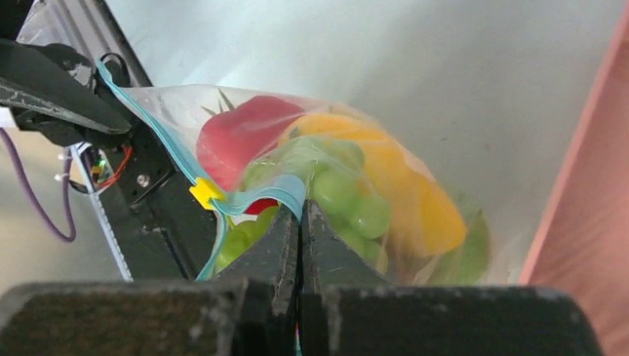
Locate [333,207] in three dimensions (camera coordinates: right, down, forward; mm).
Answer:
(7, 11, 157)

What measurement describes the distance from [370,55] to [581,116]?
0.648 feet

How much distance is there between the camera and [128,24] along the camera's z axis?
1.833 ft

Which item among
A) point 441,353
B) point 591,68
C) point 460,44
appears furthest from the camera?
point 460,44

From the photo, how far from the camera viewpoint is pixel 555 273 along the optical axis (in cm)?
33.7

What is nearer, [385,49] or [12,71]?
[12,71]

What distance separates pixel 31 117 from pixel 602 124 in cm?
50.7

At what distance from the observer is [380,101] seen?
16.36 inches

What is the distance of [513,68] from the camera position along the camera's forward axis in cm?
38.0

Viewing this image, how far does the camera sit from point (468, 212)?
1.210ft

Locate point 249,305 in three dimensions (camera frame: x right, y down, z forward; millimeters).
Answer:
(-6, 11, 38)

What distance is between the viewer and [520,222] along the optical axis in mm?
355

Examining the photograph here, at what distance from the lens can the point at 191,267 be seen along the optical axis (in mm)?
446

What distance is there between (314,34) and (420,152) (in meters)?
0.178

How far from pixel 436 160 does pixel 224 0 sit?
327 mm

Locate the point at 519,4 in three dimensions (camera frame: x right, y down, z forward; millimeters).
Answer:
(192, -163, 389)

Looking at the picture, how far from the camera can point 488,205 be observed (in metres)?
0.366

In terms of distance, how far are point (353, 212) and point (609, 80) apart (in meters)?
0.311

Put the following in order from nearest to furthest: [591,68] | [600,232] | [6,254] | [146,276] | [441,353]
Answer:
[441,353]
[600,232]
[591,68]
[146,276]
[6,254]

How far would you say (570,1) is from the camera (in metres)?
0.375

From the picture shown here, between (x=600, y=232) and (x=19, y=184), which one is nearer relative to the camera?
(x=600, y=232)

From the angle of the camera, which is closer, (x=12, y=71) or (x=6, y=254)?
(x=12, y=71)

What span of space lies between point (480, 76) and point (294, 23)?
0.210 meters
